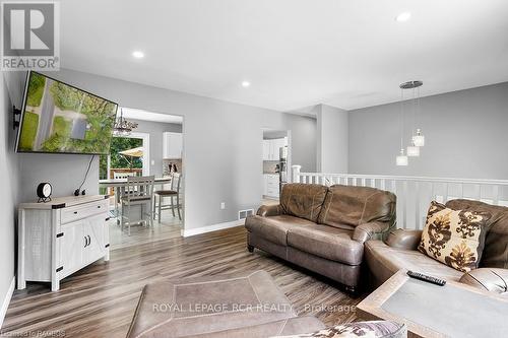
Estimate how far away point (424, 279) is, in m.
1.521
